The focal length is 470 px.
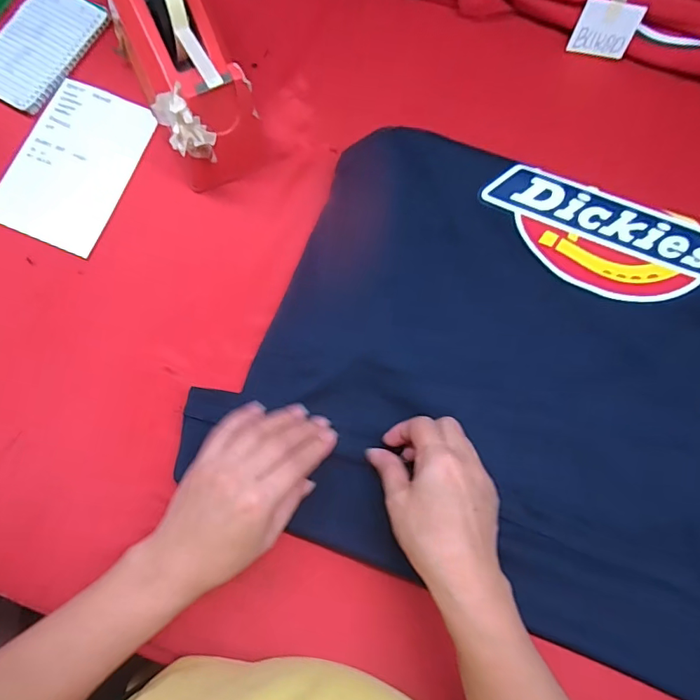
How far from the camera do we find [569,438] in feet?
1.360

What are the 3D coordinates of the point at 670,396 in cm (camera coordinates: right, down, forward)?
(26.2, 4.4, 43.0)

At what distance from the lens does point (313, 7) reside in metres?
0.538

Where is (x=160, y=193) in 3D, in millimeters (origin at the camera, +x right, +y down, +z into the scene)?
(-182, -144, 444)

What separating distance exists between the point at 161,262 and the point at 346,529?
0.948 ft

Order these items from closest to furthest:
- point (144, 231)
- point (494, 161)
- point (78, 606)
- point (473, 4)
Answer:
point (78, 606), point (144, 231), point (494, 161), point (473, 4)

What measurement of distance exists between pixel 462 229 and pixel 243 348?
0.738 feet

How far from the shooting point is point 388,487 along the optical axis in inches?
13.07

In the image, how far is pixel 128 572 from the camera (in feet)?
0.897

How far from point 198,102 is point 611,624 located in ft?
1.705

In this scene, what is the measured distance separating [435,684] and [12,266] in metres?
0.482

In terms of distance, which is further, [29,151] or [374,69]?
[374,69]

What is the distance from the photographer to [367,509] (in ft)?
1.208

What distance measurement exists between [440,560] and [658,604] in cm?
21.5

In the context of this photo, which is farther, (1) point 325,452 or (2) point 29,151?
(2) point 29,151

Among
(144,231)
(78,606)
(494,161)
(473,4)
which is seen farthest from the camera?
(473,4)

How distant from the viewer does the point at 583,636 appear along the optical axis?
0.369 m

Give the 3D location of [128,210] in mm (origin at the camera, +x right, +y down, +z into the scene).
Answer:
(-210, -128, 436)

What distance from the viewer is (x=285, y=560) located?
0.353 meters

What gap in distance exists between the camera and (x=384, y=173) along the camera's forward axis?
45.2cm

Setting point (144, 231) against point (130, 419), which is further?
point (144, 231)

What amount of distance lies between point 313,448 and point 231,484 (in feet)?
0.218

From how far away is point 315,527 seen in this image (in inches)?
14.15
